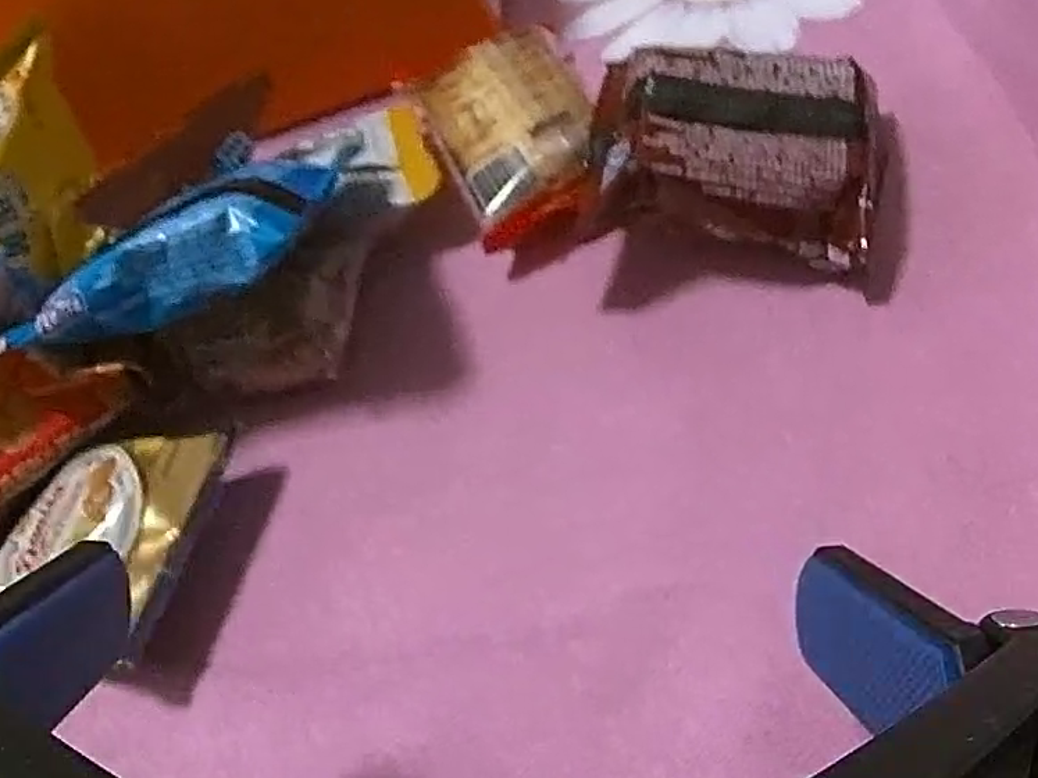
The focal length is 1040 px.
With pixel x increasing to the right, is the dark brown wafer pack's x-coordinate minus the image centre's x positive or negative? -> positive
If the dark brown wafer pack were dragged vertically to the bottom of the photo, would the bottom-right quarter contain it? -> yes
